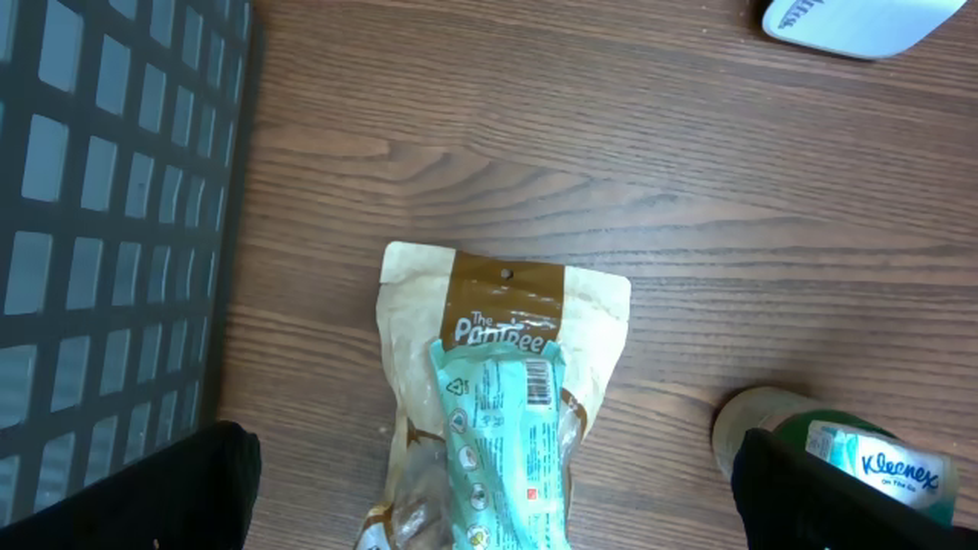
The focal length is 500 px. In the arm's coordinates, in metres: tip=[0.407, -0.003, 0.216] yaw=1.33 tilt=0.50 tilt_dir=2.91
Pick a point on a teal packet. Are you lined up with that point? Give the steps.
Teal packet: at (500, 381)
Going straight down, the gripper lands at: (491, 350)
Gap right in the image ≈ 0.005 m
Gap up in the image ≈ -0.016 m
Image right, in the arm's axes = (cos(yaw), sin(yaw)) = (cos(1.33), sin(1.33)) = (0.238, 0.971)
Image up, in the arm's axes = (-sin(yaw), cos(yaw)) = (-0.971, 0.238)
Move = gap right · image right + gap up · image up = 0.005 · (0.238, 0.971) + (-0.016) · (-0.971, 0.238) = (0.017, 0.001) m
New position = tip + move = (0.407, -0.003) + (0.017, 0.001) = (0.424, -0.002) m
Length of the move = √(0.017² + 0.001²) = 0.017 m
Lined up (within 0.02 m)? 0.017 < 0.02, so yes
